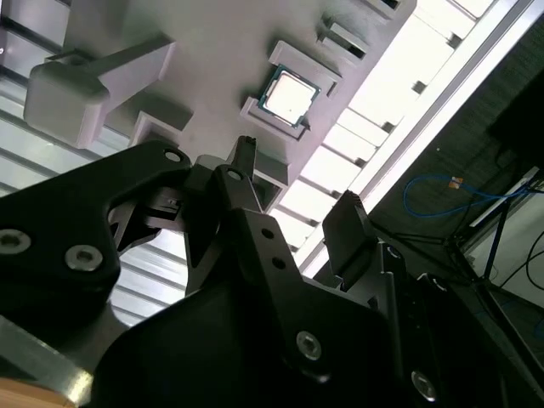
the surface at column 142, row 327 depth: 6.2 cm
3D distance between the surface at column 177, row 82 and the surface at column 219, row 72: 3.6 cm
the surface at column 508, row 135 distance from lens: 115.3 cm
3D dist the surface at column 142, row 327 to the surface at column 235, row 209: 4.2 cm
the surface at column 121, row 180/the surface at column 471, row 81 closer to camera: the surface at column 121, row 180
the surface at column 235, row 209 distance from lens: 9.6 cm
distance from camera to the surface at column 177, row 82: 27.1 cm
